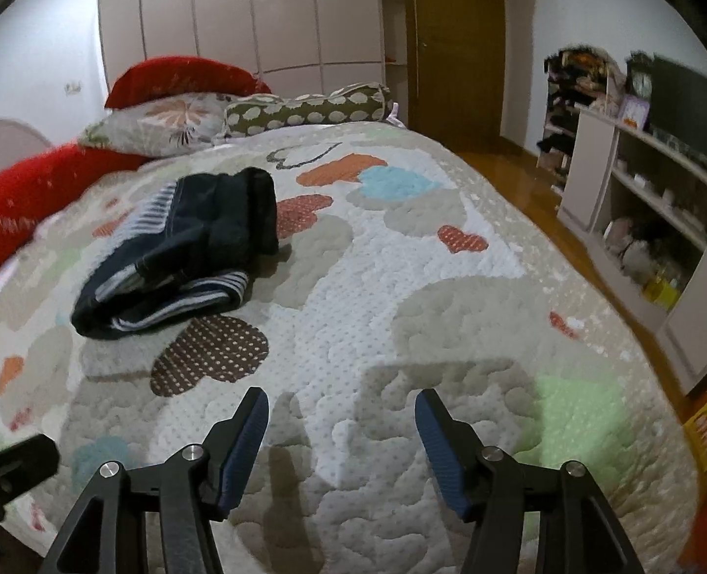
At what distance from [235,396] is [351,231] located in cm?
16.7

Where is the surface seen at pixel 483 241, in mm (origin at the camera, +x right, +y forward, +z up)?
(114, 246, 42)

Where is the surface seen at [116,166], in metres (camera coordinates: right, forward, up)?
(-0.626, 0.580, 0.346)

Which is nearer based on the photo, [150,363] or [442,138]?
[150,363]

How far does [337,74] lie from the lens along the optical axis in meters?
1.730

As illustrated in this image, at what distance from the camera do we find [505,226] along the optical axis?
27.2cm

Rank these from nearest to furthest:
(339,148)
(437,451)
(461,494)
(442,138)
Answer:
(461,494) → (437,451) → (339,148) → (442,138)

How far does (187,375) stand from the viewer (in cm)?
15.0

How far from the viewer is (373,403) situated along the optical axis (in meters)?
0.138

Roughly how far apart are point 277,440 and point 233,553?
0.059 metres

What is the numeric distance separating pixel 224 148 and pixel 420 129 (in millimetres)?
2372

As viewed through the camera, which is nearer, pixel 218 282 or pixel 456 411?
pixel 456 411

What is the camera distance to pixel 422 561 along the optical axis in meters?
0.080

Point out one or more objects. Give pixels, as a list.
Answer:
- wooden door (454, 54)

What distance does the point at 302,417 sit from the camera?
131 millimetres

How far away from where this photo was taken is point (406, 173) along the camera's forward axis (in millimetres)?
349

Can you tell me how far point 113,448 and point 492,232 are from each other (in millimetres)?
334

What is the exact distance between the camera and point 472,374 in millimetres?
148
